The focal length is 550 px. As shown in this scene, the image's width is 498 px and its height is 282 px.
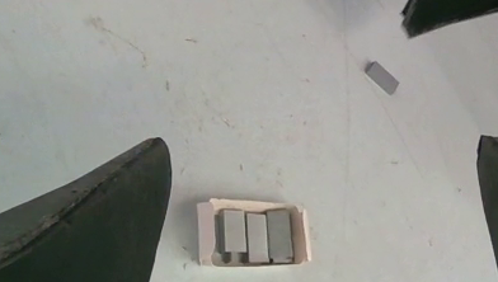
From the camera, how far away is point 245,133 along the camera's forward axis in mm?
333

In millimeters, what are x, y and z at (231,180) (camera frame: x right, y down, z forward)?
(-8, 22, 317)

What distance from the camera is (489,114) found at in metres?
0.46

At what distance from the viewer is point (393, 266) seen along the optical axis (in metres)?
0.35

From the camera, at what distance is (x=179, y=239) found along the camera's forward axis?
29.1cm

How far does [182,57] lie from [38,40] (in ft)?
0.26

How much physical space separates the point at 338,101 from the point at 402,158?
6.3 centimetres

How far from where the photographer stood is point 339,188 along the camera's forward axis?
0.35 metres

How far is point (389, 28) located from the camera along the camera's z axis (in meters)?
0.44

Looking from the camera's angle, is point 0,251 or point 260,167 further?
point 260,167

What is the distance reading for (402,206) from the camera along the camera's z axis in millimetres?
370

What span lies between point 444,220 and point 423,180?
0.104ft

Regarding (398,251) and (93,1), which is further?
(398,251)

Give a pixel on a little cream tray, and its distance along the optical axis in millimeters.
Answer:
(203,236), 281 millimeters

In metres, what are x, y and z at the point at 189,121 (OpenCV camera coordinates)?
(-0.032, -0.012, 0.319)

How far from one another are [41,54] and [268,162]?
0.448ft

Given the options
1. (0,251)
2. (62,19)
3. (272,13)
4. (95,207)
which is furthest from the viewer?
(272,13)

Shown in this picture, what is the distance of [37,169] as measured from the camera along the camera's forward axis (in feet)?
0.89
